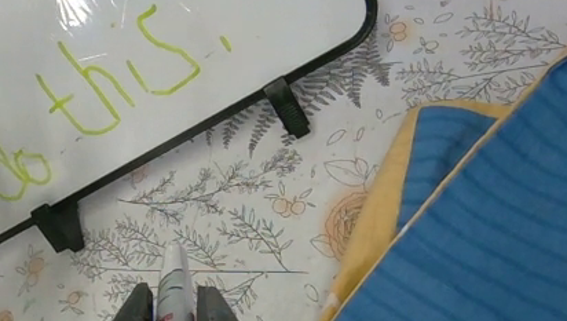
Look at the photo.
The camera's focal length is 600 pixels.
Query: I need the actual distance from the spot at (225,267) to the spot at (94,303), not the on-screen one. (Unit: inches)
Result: about 3.4 in
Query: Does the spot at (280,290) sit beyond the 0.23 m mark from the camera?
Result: yes
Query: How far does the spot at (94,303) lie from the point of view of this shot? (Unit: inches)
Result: about 13.5 in
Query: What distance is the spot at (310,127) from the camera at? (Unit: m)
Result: about 0.355 m
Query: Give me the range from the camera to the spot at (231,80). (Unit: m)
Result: about 0.332 m
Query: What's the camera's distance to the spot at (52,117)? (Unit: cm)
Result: about 33.5 cm
